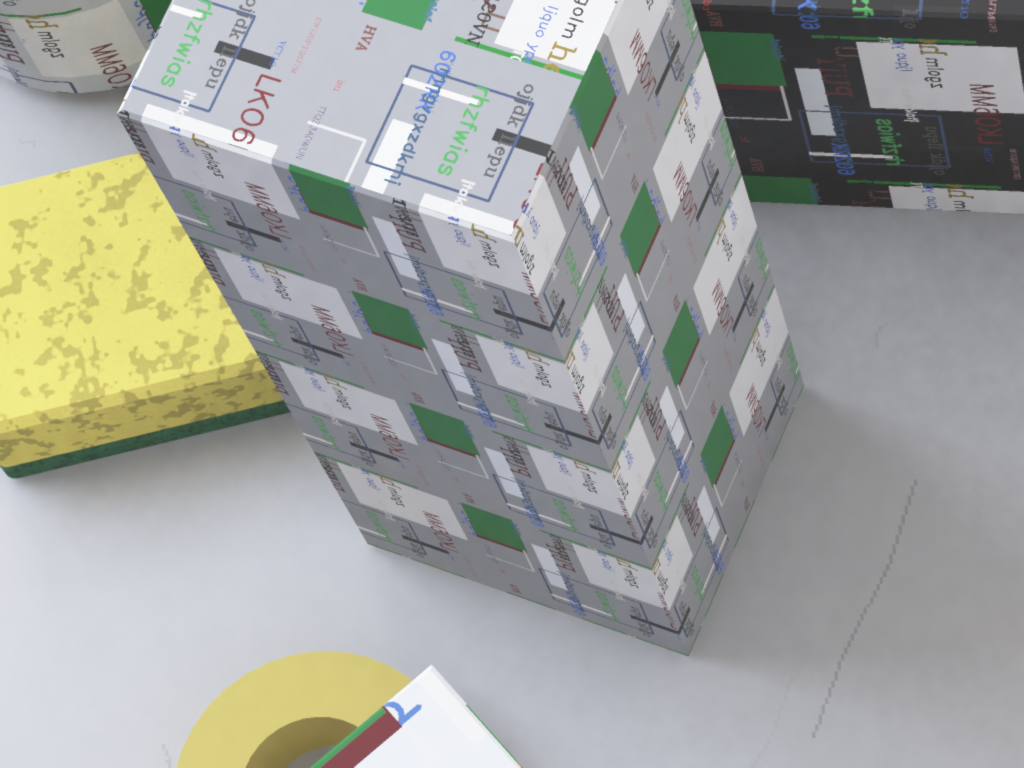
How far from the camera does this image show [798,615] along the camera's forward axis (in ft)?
3.00

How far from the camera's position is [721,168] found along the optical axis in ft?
2.70

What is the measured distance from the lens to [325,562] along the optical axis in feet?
3.08

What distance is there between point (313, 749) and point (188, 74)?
219 mm

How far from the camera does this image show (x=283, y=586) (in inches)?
36.94

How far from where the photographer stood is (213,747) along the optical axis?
90.6 centimetres

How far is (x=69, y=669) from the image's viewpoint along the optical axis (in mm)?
939

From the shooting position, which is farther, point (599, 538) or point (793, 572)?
point (793, 572)

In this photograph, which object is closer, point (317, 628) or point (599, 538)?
point (599, 538)

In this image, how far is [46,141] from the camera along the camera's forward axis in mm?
991

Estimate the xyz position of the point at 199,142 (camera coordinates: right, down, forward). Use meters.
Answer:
(-0.053, -0.041, 0.743)

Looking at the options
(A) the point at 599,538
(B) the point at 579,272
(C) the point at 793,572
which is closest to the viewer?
(B) the point at 579,272

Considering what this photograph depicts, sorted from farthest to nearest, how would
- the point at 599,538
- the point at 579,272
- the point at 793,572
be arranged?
the point at 793,572
the point at 599,538
the point at 579,272

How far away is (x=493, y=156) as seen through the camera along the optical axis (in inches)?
28.75

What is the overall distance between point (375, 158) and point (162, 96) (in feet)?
0.13

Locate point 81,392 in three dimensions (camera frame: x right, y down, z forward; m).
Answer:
(-0.092, 0.002, 0.934)

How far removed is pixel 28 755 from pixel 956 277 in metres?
0.23

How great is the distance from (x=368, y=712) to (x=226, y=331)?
9.1cm

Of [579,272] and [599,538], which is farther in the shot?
[599,538]

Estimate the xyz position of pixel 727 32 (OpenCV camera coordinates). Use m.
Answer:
(0.044, -0.071, 0.878)

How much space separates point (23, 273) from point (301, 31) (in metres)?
0.22

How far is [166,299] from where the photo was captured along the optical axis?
939 mm

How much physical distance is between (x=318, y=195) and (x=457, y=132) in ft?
0.09
